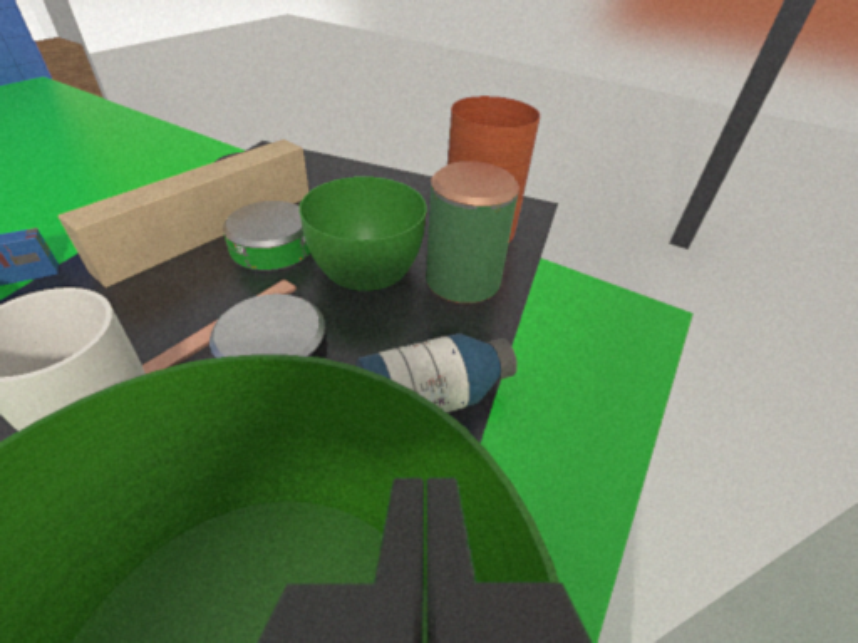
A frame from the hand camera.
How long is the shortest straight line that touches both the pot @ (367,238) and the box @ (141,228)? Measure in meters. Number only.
0.091
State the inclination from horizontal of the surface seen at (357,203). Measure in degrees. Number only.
81
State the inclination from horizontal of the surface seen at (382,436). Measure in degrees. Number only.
73
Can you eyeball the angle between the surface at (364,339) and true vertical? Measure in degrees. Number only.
90
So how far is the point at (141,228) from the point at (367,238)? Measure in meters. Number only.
0.213
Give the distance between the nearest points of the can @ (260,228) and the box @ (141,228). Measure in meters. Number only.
0.016
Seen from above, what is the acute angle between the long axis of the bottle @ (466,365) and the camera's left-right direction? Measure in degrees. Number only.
21
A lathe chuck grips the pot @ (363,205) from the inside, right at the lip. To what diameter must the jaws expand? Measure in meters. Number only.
0.113
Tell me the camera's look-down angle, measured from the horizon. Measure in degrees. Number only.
43
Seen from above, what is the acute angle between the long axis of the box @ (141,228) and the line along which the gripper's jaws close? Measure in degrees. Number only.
50
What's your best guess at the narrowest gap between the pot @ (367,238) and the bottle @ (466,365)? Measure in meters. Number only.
0.098
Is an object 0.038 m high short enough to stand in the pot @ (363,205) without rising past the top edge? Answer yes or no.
Yes.
